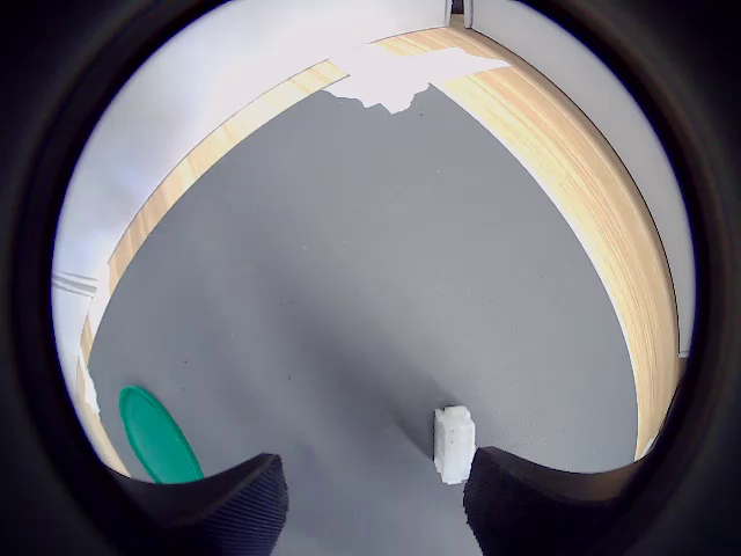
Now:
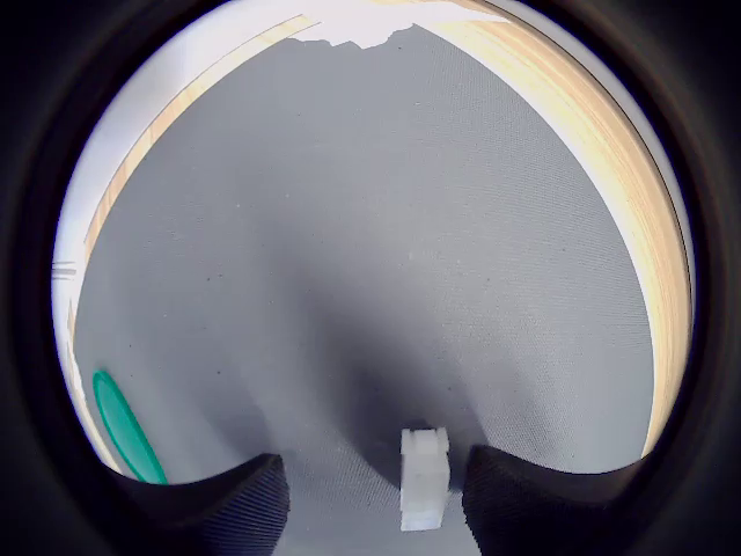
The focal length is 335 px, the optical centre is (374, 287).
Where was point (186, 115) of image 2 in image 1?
[231, 158]
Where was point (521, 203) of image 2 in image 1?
[512, 248]
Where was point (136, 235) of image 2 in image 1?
[188, 266]
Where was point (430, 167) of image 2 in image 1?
[448, 225]
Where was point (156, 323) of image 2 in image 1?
[219, 345]
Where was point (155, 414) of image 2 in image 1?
[207, 426]
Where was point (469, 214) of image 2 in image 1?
[476, 260]
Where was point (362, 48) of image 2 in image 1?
[391, 112]
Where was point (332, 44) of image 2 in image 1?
[365, 105]
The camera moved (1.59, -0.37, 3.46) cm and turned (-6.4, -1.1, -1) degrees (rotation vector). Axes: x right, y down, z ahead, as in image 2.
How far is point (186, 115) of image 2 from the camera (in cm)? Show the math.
In image 1: (231, 158)
Lens distortion: too large to triangulate
Depth by eye ≈ 9.4 cm
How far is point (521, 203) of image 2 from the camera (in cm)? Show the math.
In image 1: (512, 248)
Lens distortion: too large to triangulate
Depth by eye ≈ 7.9 cm
